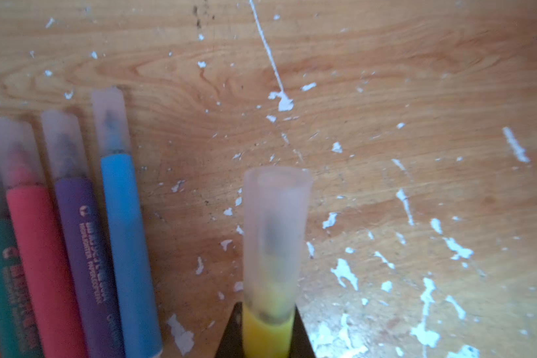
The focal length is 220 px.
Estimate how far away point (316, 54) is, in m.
0.15
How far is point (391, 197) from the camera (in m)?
0.14
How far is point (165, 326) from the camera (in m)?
0.12
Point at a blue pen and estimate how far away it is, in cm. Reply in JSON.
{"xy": [130, 256], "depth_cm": 10.9}
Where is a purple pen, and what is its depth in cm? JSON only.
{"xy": [86, 245], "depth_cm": 10.8}
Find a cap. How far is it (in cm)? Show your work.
Pixel: (62, 132)
Endpoints: (58, 110), (71, 177)
Span in the image = sqrt((71 - 58)^2 + (177 - 110)^2) = 68 px
Real span: about 3.6 cm
Depth = focal length * real span / span in the image = 220 * 3.6 / 68 = 11.6 cm
